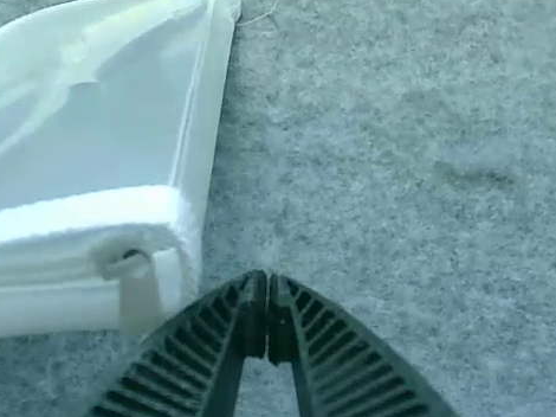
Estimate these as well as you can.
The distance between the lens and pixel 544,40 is twenty-six centimetres.
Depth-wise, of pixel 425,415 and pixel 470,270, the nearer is pixel 425,415.
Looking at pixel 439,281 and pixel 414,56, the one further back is pixel 414,56.
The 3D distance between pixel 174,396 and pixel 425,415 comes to four centimetres.
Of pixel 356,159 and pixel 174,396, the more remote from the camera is pixel 356,159.
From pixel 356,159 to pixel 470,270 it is seven centimetres.
